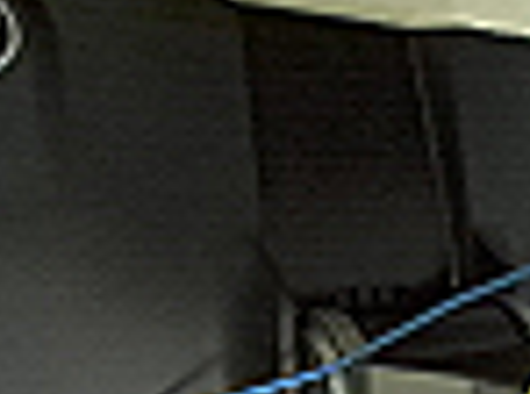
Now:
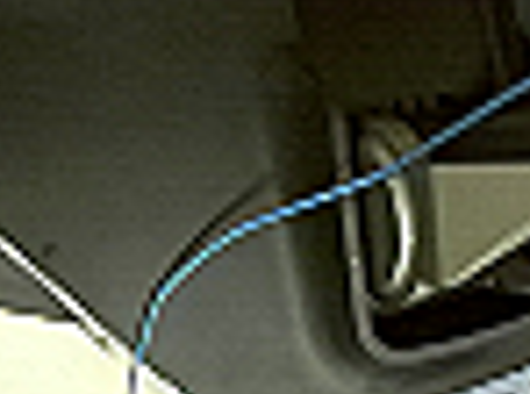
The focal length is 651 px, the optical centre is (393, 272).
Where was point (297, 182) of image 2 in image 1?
[242, 367]
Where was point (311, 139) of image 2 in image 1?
[260, 325]
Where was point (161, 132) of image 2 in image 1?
[111, 312]
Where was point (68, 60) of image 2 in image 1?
[30, 241]
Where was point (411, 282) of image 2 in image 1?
out of view
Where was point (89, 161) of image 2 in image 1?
[34, 337]
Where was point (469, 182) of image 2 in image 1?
[404, 388]
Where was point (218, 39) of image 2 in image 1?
[181, 227]
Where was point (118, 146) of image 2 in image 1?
[66, 324]
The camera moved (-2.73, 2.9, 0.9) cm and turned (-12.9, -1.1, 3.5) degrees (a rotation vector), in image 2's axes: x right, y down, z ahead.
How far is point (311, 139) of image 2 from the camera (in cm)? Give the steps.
Match in image 1: (260, 325)
Lens distortion: small
Corrected for the turn = (260, 325) rotated by (12.9, 1.1, -3.5) degrees = (271, 186)
Parallax in y = 186 − 139 = 47 px
Pixels from centre = 186 − 272 = -86 px
Depth = (focal length × move down − pixels from centre × move ahead) / parallax = (651 × 2.9 − (-86) × 0.9) / 47 = (1887.9 − (-77.4)) / 47 = 1965.3 / 47 = 41.8 cm
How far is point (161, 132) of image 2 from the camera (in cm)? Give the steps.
Match in image 1: (111, 312)
Lens distortion: small
Corrected for the turn = (111, 312) rotated by (12.9, 1.1, -3.5) degrees = (122, 182)
Parallax in y = 182 − 132 = 50 px
Pixels from centre = 182 − 272 = -90 px
Depth = (focal length × move down − pixels from centre × move ahead) / parallax = (651 × 2.9 − (-90) × 0.9) / 50 = (1887.9 − (-81)) / 50 = 1968.9 / 50 = 39.4 cm
